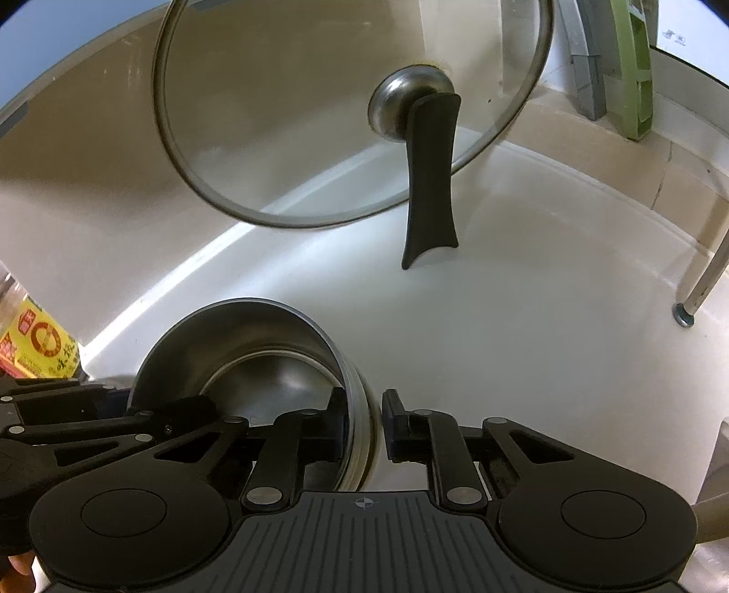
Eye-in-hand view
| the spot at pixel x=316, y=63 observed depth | 9.7 inches |
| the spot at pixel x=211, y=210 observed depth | 10.7 inches |
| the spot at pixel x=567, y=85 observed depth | 10.5 inches |
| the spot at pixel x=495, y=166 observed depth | 13.8 inches |
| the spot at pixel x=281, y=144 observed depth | 10.9 inches |
